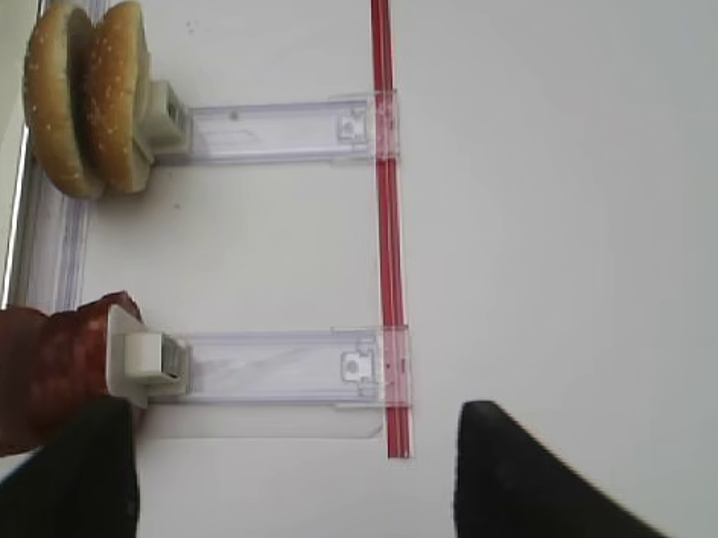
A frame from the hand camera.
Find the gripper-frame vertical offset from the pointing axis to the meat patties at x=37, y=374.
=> Down: 8.7 cm.
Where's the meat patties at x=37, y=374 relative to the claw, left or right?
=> Left.
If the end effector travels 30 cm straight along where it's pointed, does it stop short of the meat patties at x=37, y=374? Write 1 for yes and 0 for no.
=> 0
